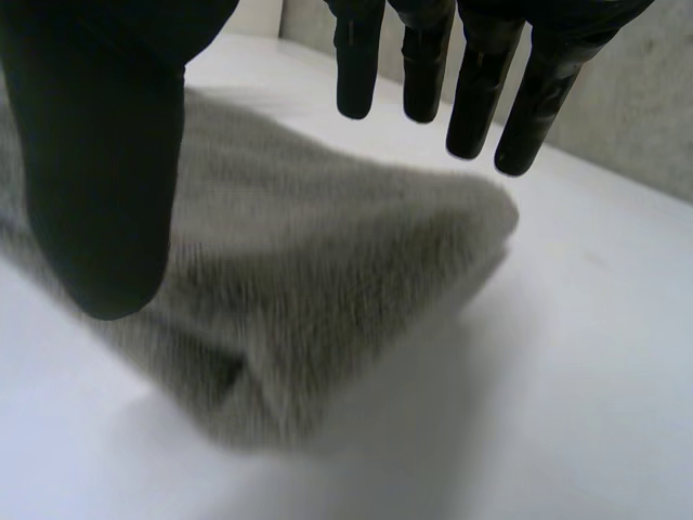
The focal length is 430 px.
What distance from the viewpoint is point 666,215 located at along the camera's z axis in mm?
478

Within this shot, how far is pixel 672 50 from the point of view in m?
0.498

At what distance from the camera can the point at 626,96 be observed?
1.763 ft

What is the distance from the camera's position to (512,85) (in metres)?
0.618

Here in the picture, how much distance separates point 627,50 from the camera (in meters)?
0.524

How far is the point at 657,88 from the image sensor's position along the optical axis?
51.6cm
